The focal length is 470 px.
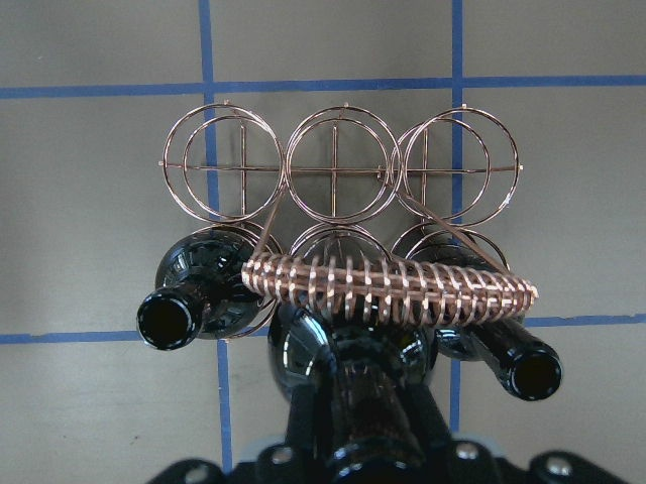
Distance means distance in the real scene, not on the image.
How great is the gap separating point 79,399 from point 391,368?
434mm

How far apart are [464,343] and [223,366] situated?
27.4 cm

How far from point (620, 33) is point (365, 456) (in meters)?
0.495

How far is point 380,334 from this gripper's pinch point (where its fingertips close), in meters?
0.031

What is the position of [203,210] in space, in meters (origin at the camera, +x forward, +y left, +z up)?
(0.455, 0.122, 0.028)

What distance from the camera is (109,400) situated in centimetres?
47.5

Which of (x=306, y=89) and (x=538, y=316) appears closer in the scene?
(x=306, y=89)

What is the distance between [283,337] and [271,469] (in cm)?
8.7

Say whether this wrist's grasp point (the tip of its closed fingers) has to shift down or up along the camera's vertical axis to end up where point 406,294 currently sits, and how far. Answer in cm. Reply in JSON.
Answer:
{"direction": "up", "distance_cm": 4.3}

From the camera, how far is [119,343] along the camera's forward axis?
46.8 centimetres

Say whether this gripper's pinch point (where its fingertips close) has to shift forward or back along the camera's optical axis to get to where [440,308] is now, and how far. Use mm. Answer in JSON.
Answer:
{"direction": "back", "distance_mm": 19}

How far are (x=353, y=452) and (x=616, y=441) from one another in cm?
51.6

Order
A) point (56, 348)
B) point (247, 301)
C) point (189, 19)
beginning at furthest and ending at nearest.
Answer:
1. point (56, 348)
2. point (189, 19)
3. point (247, 301)

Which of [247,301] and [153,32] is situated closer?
[247,301]

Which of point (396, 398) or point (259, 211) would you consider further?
point (259, 211)

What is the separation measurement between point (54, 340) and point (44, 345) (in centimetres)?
1.1

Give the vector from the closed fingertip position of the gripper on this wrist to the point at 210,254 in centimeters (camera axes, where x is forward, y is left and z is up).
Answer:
(11.9, 8.2, 5.1)

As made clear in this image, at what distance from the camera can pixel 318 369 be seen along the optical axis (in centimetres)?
17.0

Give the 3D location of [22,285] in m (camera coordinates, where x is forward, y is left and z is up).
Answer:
(0.458, 0.302, -0.046)

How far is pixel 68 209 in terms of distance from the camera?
45.0 centimetres

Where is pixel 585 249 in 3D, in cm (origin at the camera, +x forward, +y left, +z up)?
(47.0, -25.9, -1.1)

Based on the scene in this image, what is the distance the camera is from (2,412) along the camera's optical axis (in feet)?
1.553

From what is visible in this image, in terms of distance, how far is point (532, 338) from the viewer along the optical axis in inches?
8.74

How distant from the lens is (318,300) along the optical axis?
0.143 metres

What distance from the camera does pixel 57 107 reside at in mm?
438

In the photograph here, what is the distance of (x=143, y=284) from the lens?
0.462 m

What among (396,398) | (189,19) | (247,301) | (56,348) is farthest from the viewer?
(56,348)
